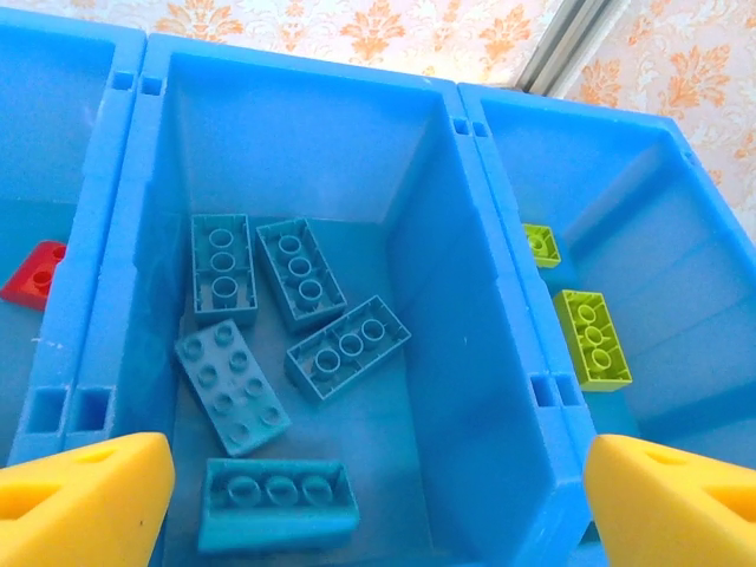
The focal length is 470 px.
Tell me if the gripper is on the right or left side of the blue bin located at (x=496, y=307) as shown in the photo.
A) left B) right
A

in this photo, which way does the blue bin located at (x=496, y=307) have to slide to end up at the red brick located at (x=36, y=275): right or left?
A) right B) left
B

